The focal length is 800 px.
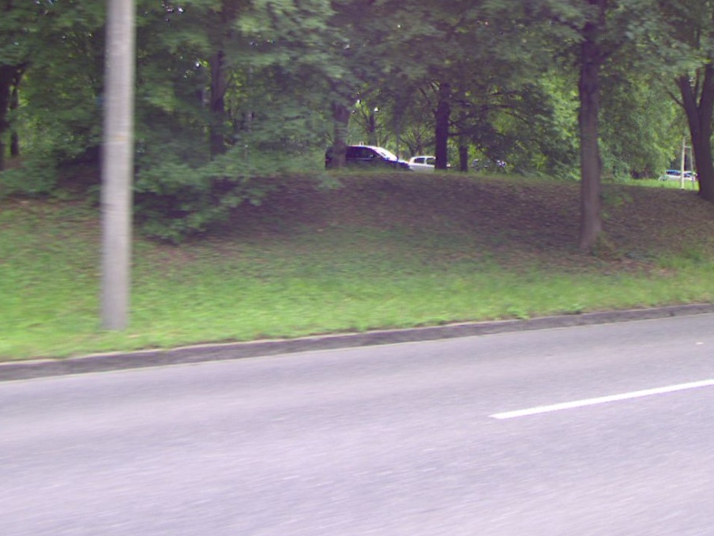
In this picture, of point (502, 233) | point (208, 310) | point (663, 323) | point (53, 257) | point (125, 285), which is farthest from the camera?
point (502, 233)

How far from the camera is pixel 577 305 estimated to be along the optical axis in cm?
1083

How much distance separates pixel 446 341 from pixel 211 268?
13.9 feet

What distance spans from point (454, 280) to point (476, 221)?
4.76 meters

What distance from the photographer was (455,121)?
3680 centimetres

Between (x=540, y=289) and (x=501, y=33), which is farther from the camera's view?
(x=501, y=33)

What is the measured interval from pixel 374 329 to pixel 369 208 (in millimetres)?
6722

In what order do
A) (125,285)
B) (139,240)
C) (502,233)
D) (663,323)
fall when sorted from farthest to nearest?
(502,233) → (139,240) → (663,323) → (125,285)

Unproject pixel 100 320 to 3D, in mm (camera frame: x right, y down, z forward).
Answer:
(-2644, 516, 8254)

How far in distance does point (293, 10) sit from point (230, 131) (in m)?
2.26

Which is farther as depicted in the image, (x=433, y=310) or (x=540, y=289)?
(x=540, y=289)

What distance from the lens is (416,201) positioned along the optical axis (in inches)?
652

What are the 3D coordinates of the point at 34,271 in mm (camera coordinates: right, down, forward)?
(-4311, 34, 10625)

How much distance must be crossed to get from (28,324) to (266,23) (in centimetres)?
539

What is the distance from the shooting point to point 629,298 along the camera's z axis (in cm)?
1144

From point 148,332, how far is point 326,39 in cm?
741

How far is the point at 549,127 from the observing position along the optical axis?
33.3m

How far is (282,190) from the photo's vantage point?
15.5m

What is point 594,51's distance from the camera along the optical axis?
1504cm

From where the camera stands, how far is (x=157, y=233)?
12631mm

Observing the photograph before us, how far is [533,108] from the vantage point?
32.3 meters

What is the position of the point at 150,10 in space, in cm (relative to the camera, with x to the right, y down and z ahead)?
(-351, -418, 1317)

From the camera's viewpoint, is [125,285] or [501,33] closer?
[125,285]
